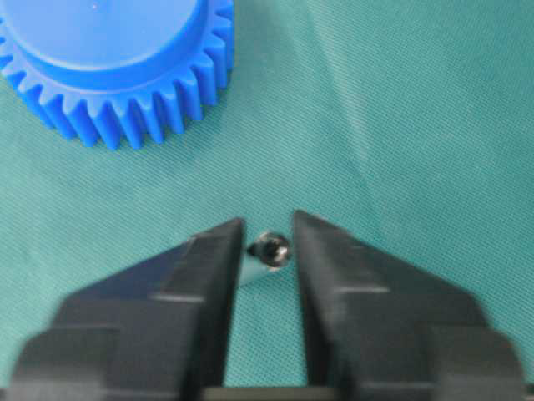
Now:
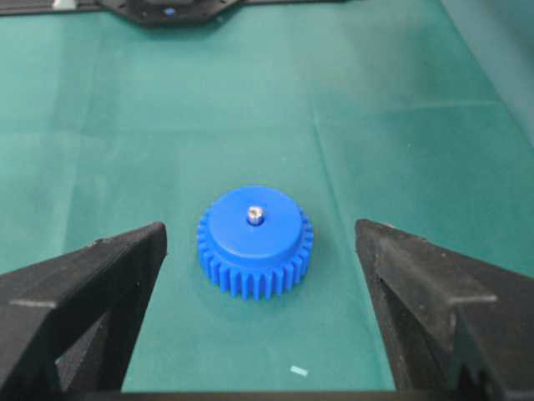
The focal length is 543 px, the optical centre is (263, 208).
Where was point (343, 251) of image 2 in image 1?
[296, 29]
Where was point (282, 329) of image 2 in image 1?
[190, 202]
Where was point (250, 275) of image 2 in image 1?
[107, 104]
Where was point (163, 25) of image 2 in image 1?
out of view
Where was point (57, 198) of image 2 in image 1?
out of view
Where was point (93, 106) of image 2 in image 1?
out of view
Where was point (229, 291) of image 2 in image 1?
[77, 137]
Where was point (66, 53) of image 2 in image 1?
out of view
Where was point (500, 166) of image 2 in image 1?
out of view
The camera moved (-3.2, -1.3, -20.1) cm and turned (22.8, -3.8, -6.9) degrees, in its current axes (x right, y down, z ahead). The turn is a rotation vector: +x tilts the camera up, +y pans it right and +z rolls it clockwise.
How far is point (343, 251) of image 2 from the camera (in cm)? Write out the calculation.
Same point in image 1: (296, 29)
Lens distortion: small
Without the rotation = (296, 29) rotated by (-22.8, 3.8, 6.9) degrees = (338, 258)
Disparity in y = 258 − 251 = 7 px, too small to triangulate
Depth by eye ≈ 43.5 cm
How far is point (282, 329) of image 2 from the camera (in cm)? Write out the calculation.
Same point in image 1: (190, 202)
Lens distortion: small
Without the rotation = (190, 202) rotated by (-22.8, 3.8, 6.9) degrees = (210, 420)
Disparity in y = 420 − 329 = 91 px
Pixels from centre = 420 − 208 = 212 px
Depth = (focal length × move down − pixels from centre × move ahead) ÷ disparity = (543 × (-1.3) − 212 × (-20.1)) ÷ 91 = (-705.9 − (-4261.2)) ÷ 91 = 3555.3 ÷ 91 = 39.1 cm
